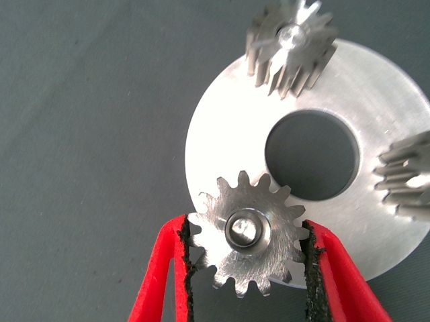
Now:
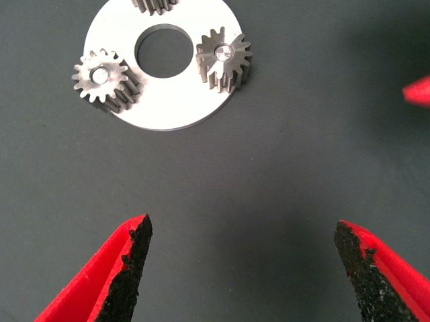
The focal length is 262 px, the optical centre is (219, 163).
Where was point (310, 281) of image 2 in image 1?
out of view
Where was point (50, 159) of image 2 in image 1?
out of view
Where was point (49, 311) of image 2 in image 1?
on the gripper
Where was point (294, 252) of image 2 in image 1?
out of view
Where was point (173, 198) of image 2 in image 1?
out of view
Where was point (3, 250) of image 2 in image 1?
out of view
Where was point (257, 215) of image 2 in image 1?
out of view
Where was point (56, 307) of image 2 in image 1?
on the gripper
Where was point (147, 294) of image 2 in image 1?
out of view
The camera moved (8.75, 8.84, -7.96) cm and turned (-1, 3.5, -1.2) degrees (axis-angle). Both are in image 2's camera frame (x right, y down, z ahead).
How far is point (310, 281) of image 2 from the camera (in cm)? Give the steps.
Match in image 1: out of view, so can't triangulate
Estimated depth ≈ 20.1 cm
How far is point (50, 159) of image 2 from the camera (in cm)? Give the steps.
Match in image 1: out of view, so can't triangulate
Estimated depth ≈ 21.2 cm
